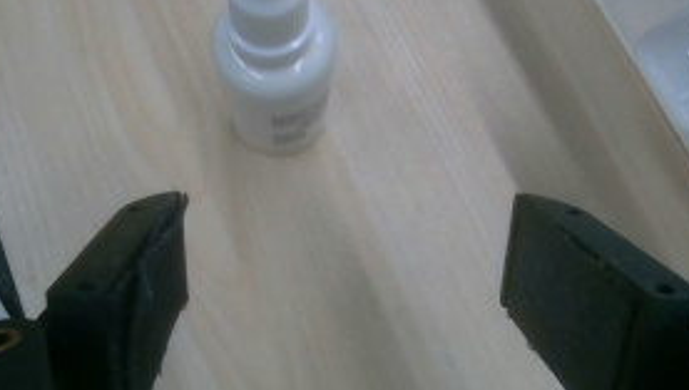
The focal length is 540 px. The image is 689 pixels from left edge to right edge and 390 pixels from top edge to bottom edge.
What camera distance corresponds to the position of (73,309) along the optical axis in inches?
2.50

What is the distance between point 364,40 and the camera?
18.4 centimetres

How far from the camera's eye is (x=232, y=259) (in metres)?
0.167

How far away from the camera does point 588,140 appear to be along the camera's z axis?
0.607 feet

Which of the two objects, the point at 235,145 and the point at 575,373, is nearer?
the point at 575,373

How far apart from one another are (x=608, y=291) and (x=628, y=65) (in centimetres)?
14.0

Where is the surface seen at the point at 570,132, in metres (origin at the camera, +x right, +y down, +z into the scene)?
(0.074, -0.021, 0.185)

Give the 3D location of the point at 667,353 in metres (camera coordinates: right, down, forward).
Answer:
(0.041, 0.020, 0.073)

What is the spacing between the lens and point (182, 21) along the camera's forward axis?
18.0 centimetres

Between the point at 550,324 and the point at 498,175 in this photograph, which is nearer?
the point at 550,324

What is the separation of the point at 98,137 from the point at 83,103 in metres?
0.013

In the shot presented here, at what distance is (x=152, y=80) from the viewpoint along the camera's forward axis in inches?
6.92

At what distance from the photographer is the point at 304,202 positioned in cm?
17.2

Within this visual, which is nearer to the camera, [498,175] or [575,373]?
[575,373]

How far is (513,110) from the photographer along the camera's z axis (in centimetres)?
18.5

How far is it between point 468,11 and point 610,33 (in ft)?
0.161

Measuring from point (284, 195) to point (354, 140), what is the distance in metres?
0.029
